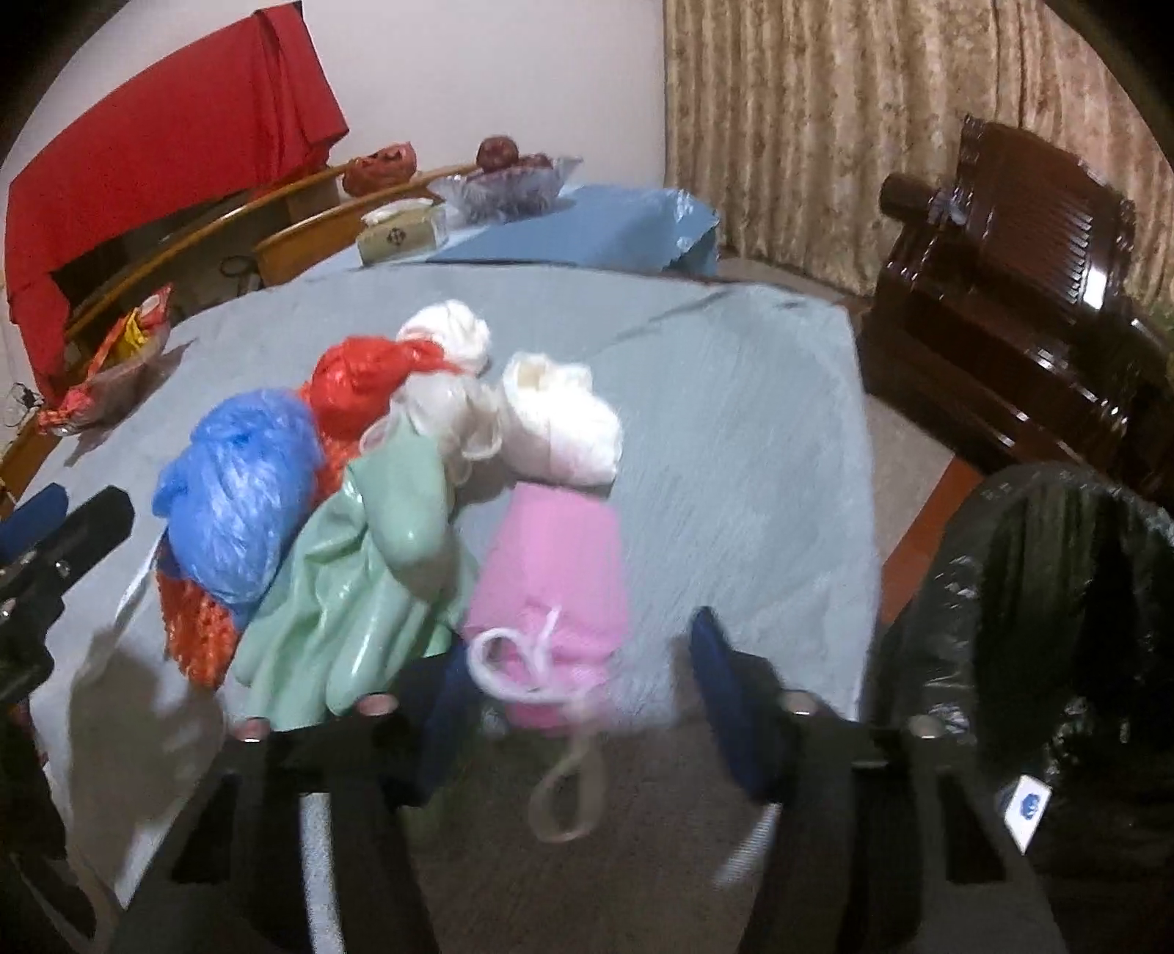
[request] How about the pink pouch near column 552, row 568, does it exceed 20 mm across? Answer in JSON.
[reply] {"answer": true}
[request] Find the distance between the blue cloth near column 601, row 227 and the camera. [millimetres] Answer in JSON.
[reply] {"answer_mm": 543}
